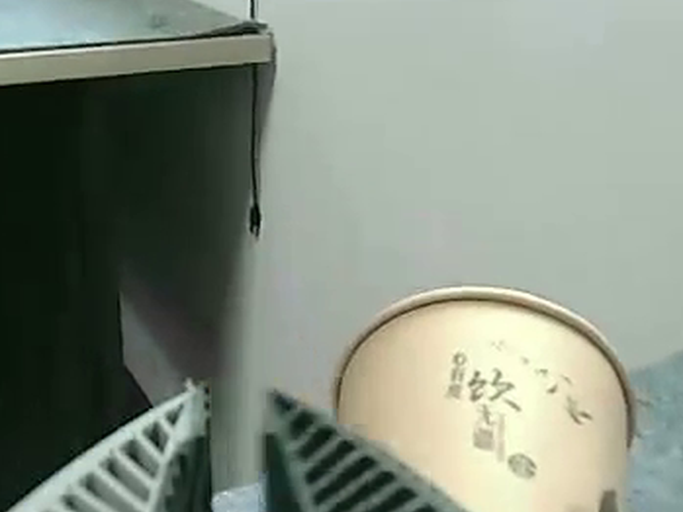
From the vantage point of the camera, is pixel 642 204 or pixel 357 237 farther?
pixel 357 237

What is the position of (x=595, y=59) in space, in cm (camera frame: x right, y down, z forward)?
(12.6, -9.8, 45.1)

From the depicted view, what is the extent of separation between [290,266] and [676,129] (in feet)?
1.226

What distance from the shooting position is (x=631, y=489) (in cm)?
24.1

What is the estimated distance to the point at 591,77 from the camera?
455 mm

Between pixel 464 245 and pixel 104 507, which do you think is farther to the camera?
pixel 464 245

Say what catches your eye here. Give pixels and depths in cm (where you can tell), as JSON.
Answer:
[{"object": "wall", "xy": [560, 40], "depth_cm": 46.7}, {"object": "cup", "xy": [492, 438]}]

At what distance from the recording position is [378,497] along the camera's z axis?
10.1 cm

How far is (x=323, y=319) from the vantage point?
70.2 cm

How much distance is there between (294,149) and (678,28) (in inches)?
13.38

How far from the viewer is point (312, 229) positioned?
0.693 m

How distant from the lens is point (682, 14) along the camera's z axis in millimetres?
410

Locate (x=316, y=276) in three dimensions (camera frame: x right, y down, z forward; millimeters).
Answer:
(-20, 16, 702)

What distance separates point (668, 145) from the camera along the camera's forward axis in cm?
42.7

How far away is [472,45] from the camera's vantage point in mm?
518

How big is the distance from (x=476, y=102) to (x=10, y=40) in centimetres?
34.4

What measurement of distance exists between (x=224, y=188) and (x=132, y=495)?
718 mm
